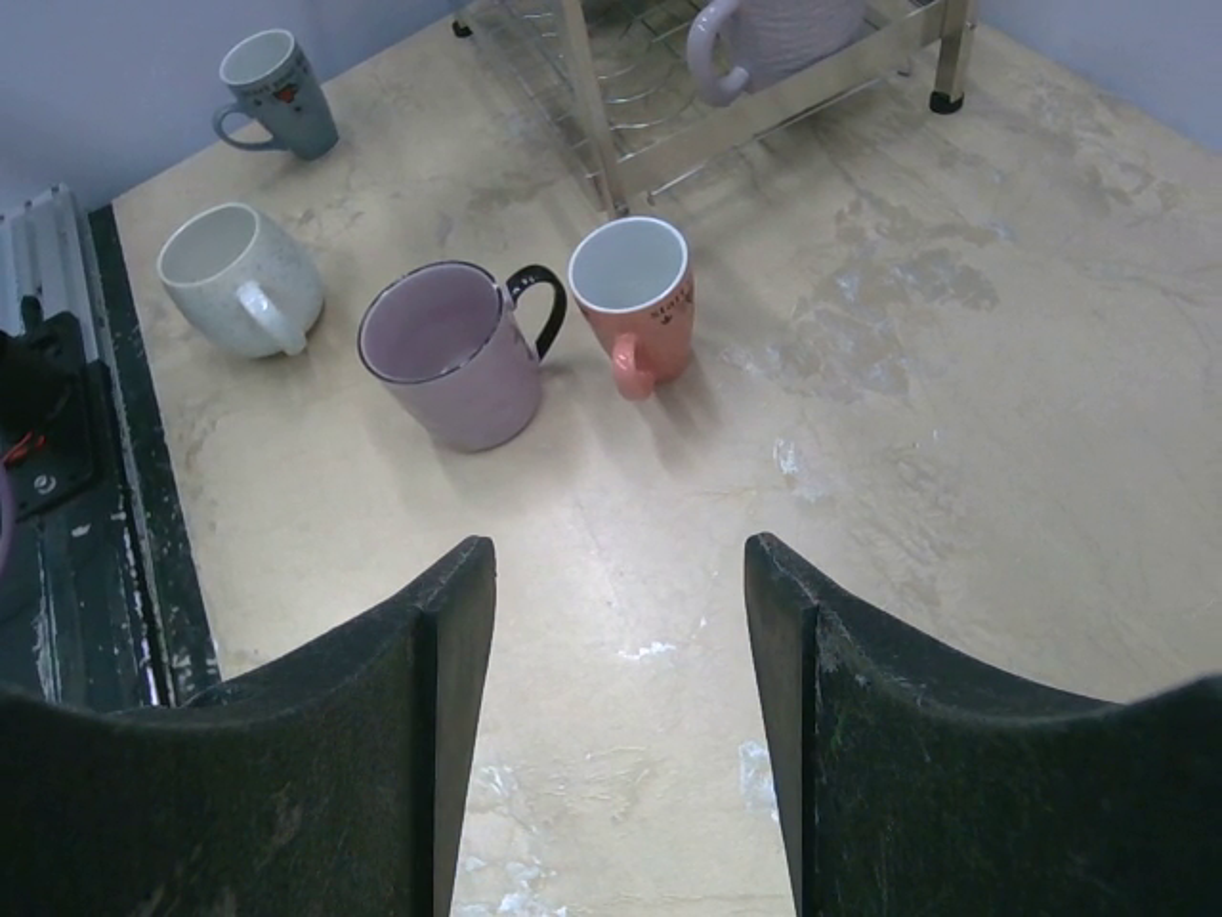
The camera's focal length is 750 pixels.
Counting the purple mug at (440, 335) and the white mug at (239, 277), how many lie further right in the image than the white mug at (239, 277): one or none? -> one
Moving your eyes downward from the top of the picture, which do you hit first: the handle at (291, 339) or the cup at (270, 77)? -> the cup
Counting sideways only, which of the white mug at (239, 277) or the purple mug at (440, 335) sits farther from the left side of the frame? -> the purple mug
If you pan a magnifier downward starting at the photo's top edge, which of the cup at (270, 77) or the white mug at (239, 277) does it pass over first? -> the cup
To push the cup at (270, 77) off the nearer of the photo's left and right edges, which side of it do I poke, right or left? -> right
